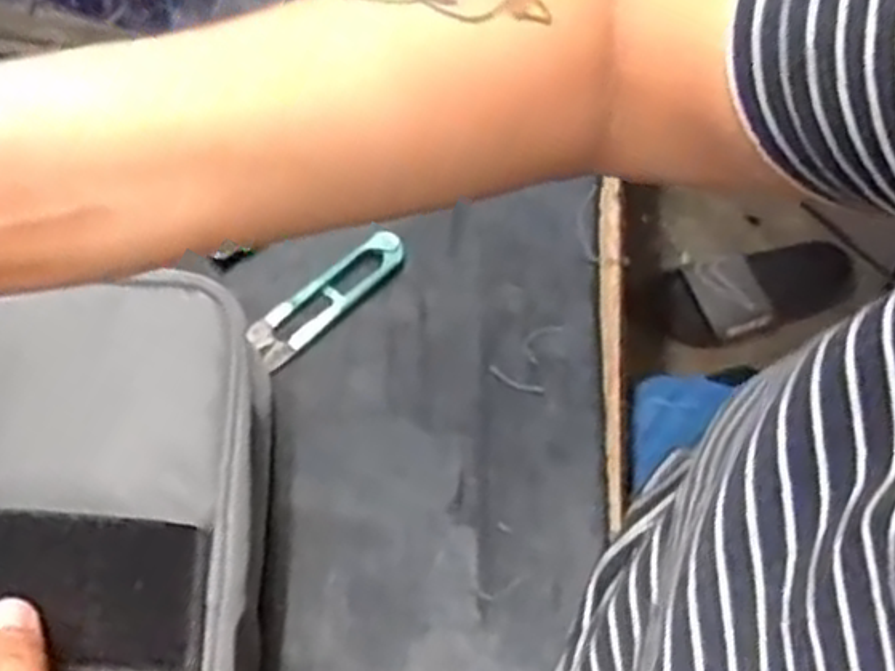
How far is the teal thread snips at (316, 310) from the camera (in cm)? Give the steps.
Endpoints: (257, 353), (403, 244)
True size ≈ 8.5 cm
Apparent size = √((403 - 257)² + (353 - 244)²) = 182 px
Focal length ≈ 1080 px
Distance from the camera = focal length × true size / apparent size = 1080 × 8.5 / 182 = 50.4 cm
